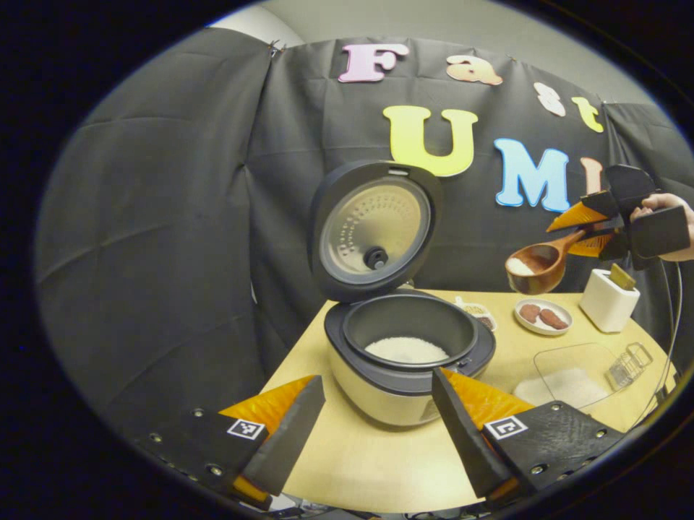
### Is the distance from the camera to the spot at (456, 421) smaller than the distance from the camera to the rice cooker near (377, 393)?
Yes

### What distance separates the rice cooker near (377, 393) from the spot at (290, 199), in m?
0.741 meters

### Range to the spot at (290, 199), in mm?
790 millimeters

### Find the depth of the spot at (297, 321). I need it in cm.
93.8 centimeters

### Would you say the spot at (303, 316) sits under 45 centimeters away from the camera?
No

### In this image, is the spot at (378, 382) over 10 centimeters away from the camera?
Yes

